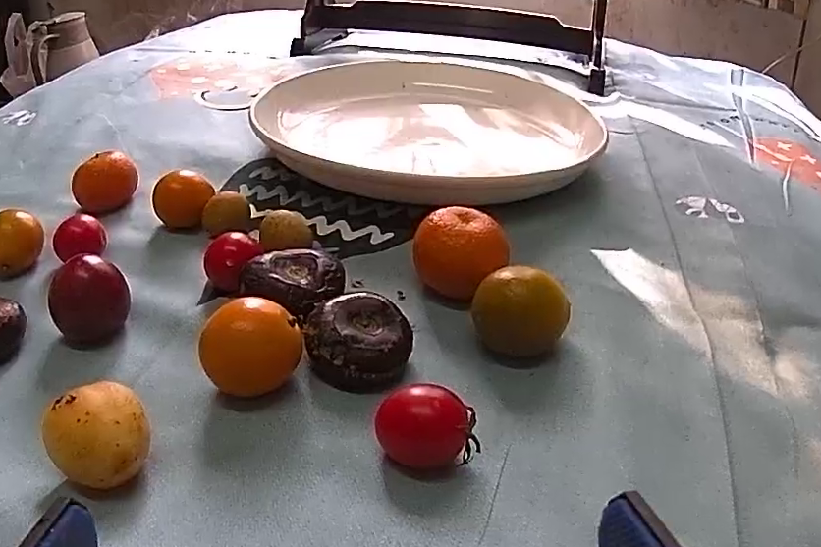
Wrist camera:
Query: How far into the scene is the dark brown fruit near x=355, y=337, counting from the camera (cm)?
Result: 23.6 cm.
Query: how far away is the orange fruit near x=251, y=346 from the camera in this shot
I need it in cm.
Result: 21.8 cm.
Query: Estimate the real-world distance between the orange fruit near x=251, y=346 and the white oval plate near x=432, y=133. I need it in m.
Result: 0.287 m.
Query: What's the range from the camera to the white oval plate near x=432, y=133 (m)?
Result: 0.440 m.
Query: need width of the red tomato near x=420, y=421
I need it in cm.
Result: 3.3 cm.
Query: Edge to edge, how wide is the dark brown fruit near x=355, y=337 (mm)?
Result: 43 mm.
